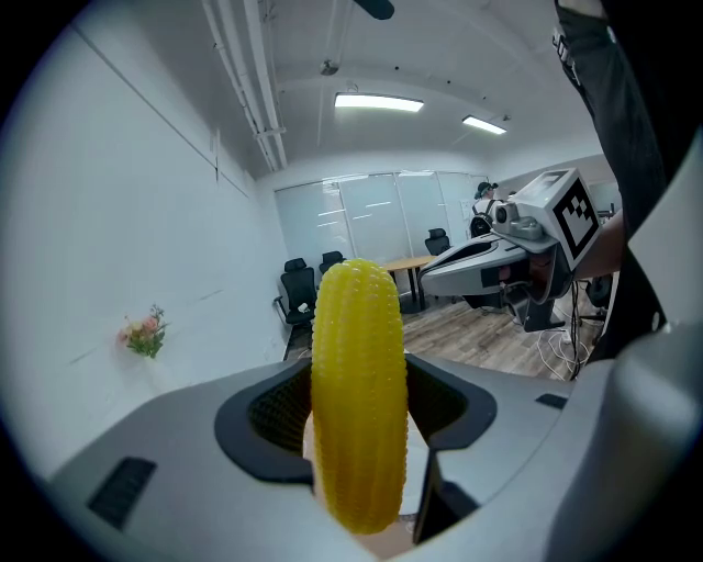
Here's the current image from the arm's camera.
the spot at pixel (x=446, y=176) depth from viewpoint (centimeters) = 313
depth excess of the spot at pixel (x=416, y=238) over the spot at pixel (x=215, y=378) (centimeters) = 246
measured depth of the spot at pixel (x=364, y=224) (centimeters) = 284
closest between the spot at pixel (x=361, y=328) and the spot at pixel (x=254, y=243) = spot at pixel (x=361, y=328)
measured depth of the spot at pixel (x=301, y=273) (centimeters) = 252
